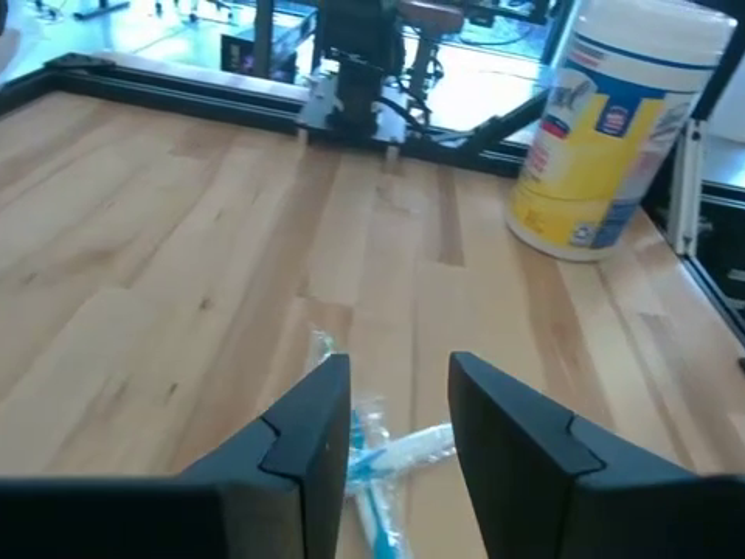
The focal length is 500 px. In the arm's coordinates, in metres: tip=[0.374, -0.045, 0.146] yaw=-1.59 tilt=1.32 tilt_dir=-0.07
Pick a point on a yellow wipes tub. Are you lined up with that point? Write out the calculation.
Yellow wipes tub: at (646, 44)
Spot straight below the gripper: below the picture
Error right in the picture ≈ 0.191 m
Error up in the picture ≈ 0.309 m
Picture right, in the arm's axes = (cos(yaw), sin(yaw)) = (cos(-1.59), sin(-1.59)) = (-0.019, -1.000)
Picture up, in the arm's axes = (-sin(yaw), cos(yaw)) = (1.000, -0.019)
Move = error right · picture right + error up · picture up = 0.191 · (-0.019, -1.000) + 0.309 · (1.000, -0.019) = (0.305, -0.197) m
New position = tip + move = (0.374, -0.045) + (0.305, -0.197) = (0.679, -0.242) m
Distance to move = √(0.305² + (-0.197)²) = 0.363 m
Lined up (within 0.02 m)? 0.363 ≥ 0.02, so no
